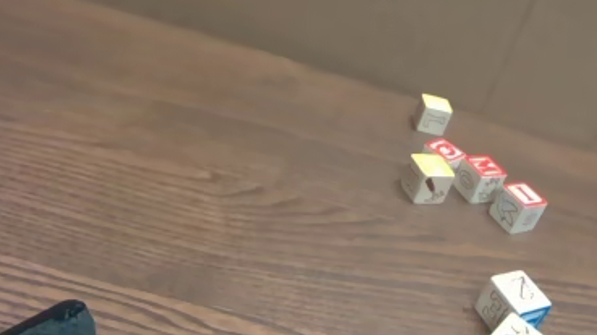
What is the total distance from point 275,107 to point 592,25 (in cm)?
35.8

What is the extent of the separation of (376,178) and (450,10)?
0.238m

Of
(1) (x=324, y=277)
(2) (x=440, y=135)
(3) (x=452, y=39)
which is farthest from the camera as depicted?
(3) (x=452, y=39)

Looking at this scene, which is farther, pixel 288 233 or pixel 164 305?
pixel 288 233

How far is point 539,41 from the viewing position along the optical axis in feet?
1.826

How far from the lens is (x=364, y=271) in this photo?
0.353 m

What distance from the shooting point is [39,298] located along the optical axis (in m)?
0.288

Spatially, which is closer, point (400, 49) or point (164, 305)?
point (164, 305)

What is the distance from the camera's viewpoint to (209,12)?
2.036 ft

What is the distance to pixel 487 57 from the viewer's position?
0.578 meters

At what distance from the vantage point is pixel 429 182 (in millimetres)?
416

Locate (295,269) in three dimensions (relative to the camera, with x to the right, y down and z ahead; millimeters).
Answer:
(-1, 65, 340)

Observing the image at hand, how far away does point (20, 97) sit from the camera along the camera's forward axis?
1.411 ft

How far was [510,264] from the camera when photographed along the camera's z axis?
0.390 m

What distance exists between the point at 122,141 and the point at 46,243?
11.3cm

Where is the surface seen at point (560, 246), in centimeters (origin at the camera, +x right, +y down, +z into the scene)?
(22.1, 6.7, 42.2)

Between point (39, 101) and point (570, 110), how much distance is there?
1.798 feet

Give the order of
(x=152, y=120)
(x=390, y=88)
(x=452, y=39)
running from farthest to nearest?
(x=390, y=88)
(x=452, y=39)
(x=152, y=120)

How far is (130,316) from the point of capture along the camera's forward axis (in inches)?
11.41

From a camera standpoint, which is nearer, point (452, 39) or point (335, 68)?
point (452, 39)

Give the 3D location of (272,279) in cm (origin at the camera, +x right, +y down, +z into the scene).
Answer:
(-1.5, 6.8, 33.0)

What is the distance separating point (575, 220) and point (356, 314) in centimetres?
26.4

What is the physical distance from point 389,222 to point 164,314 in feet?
0.589
